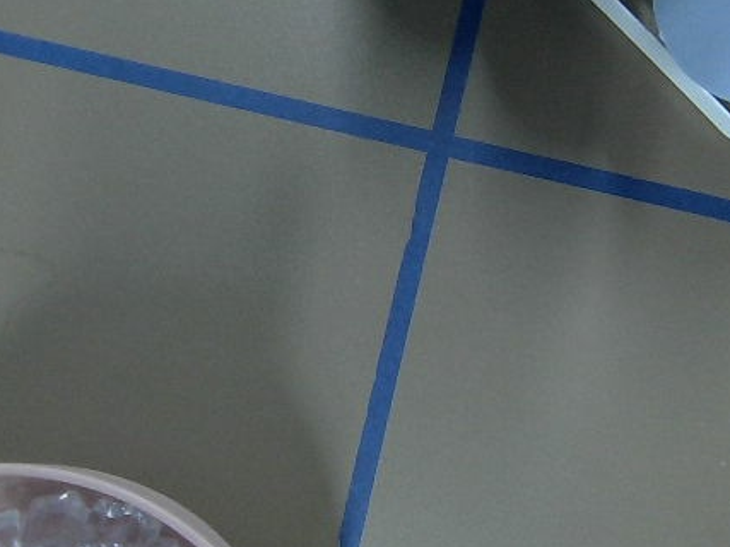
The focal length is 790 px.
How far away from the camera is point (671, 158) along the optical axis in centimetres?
35.9

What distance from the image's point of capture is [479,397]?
0.354 m

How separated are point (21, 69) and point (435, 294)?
21.1cm

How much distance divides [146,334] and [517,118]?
193mm

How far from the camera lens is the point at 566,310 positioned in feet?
1.167

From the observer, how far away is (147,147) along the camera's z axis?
35.6cm

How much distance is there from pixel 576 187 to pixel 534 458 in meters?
0.124

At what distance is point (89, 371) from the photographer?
13.85 inches

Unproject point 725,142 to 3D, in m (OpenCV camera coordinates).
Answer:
(0.164, -0.060, 0.359)

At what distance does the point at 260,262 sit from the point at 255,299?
17mm

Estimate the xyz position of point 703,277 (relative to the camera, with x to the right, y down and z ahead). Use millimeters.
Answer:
(154, 2, 357)

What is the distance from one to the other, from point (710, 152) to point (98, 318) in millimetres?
286

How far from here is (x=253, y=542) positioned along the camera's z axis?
34.9cm

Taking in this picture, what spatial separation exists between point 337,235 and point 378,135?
0.159ft

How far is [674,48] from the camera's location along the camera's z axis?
0.973 ft

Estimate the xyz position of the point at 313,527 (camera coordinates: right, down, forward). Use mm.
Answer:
(-23, 113, 350)

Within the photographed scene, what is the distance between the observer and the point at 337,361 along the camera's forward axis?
35.3 cm

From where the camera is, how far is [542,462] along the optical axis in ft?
1.157
